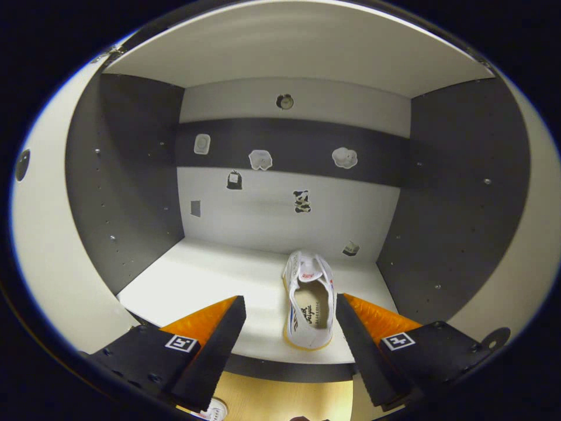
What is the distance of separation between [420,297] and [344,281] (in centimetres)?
16.6

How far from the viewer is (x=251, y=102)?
0.312 m

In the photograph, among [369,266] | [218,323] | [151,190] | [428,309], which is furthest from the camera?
[369,266]

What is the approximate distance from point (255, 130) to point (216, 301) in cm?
35.8

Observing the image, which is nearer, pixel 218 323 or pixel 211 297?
pixel 218 323

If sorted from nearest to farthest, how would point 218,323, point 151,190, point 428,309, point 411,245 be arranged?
1. point 218,323
2. point 428,309
3. point 411,245
4. point 151,190

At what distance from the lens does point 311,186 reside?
0.359 meters

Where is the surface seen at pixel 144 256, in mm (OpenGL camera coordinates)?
(-286, -106, -302)

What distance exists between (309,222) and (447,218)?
0.268m

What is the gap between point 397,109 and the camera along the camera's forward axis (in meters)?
0.265

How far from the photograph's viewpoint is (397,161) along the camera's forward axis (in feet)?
1.004

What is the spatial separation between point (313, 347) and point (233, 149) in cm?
40.3

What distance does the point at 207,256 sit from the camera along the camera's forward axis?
0.388m

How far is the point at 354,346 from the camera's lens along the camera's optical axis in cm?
8.1

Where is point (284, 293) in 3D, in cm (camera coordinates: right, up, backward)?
(0.5, -16.5, -29.8)

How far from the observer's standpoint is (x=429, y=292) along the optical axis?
0.566 ft

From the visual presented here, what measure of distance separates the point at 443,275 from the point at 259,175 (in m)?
0.370

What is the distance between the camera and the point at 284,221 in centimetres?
39.7

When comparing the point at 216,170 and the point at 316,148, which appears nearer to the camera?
the point at 316,148

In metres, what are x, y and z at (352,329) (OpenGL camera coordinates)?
(0.047, -0.090, -0.094)

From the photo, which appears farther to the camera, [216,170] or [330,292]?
[216,170]

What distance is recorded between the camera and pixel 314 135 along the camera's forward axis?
321 millimetres

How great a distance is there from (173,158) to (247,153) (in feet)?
0.605
